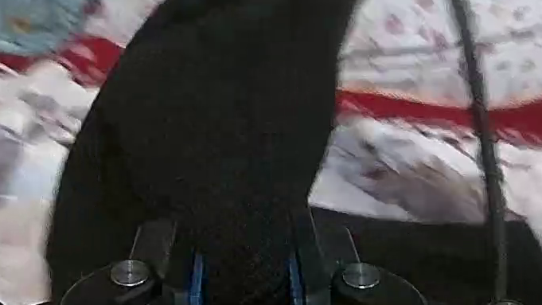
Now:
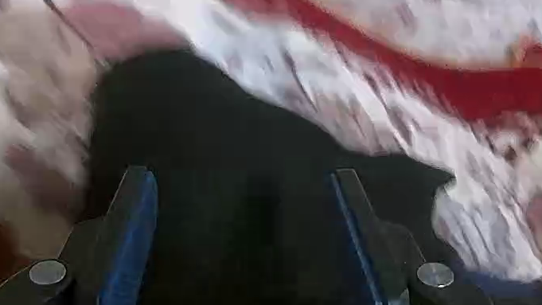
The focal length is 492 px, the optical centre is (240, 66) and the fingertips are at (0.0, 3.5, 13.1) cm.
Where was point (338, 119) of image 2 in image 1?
[425, 179]
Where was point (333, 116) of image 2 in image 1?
[420, 178]
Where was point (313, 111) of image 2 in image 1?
[400, 179]
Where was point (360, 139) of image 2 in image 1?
[452, 190]
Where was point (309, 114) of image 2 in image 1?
[395, 183]
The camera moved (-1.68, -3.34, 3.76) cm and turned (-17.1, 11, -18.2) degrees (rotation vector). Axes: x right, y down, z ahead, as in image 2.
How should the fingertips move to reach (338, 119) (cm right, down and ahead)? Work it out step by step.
In image 1: (425, 179)
Lens distortion: too large to triangulate
Depth by eye ≈ 36.9 cm
Right of the camera ≈ 7.5 cm
Down from the camera ≈ 4.0 cm
Offset = (right, down, depth) − fingertips = (7.5, 4.0, 36.9) − (0.0, 3.5, 13.1) = (7.5, 0.5, 23.8) cm
Is that point where the fingertips would close? no
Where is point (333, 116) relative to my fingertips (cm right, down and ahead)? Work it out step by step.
In image 1: (420, 178)
Lens distortion: too large to triangulate
Depth by eye ≈ 36.9 cm
Right of the camera = (x − centre x) × depth / focal length = (333 − 240) × 36.9 / 492 = 7.0 cm
Down from the camera = (y − centre y) × depth / focal length = (116 − 66) × 36.9 / 492 = 3.8 cm
Offset = (right, down, depth) − fingertips = (7.0, 3.8, 36.9) − (0.0, 3.5, 13.1) = (7.0, 0.3, 23.8) cm
Is that point where the fingertips would close? no
